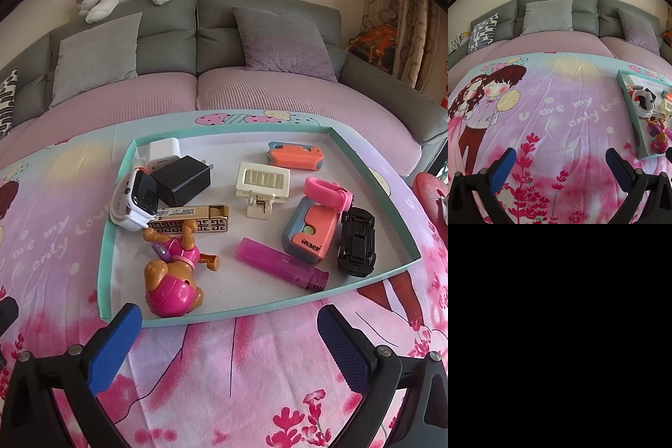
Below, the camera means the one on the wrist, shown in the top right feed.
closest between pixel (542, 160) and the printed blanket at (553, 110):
pixel (542, 160)
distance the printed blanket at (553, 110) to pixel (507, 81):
170 millimeters
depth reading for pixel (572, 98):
222 millimeters
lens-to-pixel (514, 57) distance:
365 millimeters
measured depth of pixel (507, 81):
267 millimeters
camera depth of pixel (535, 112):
204 millimeters
